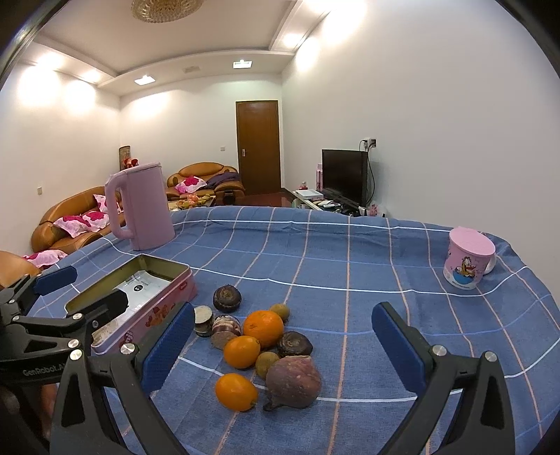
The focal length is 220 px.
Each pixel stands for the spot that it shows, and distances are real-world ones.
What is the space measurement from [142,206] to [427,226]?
26.35 inches

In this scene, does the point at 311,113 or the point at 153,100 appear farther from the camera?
the point at 153,100

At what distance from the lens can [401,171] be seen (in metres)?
1.267

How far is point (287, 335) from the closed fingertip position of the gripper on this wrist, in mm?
111

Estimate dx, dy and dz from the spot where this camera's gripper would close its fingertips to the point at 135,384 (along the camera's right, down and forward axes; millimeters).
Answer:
(-46, 7, -86)

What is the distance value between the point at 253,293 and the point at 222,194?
311.9cm

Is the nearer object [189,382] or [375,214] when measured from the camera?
[189,382]

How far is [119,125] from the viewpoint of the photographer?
10.034 ft

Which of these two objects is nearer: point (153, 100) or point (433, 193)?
point (433, 193)

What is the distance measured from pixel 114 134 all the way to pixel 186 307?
193.01 inches

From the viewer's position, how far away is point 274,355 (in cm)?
19.4

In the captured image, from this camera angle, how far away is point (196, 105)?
11.354 ft

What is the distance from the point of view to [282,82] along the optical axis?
3574 millimetres

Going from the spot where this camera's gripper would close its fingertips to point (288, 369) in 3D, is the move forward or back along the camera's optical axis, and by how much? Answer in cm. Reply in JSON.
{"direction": "forward", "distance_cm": 2.4}

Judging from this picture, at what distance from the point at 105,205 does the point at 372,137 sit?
10.762 ft

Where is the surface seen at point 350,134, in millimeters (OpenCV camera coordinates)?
(653, -1013, 1806)

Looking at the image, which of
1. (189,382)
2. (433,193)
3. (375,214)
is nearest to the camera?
(189,382)

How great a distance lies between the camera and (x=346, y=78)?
1.584m

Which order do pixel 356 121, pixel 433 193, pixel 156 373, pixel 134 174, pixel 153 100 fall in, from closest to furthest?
pixel 156 373 < pixel 134 174 < pixel 433 193 < pixel 356 121 < pixel 153 100

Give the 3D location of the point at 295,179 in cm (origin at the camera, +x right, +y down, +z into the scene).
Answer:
(22.9, -110.6, 375.8)

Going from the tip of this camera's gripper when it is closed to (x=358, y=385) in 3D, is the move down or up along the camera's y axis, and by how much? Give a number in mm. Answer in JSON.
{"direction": "down", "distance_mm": 107}

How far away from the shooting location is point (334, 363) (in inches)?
7.81

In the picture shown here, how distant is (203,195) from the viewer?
2.869 metres

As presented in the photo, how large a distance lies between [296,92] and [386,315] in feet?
12.483

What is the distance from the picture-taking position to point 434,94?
0.783 m

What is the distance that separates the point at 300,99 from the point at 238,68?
163.0 centimetres

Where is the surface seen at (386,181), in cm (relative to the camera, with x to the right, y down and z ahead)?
(78.7, -45.4, 145.5)
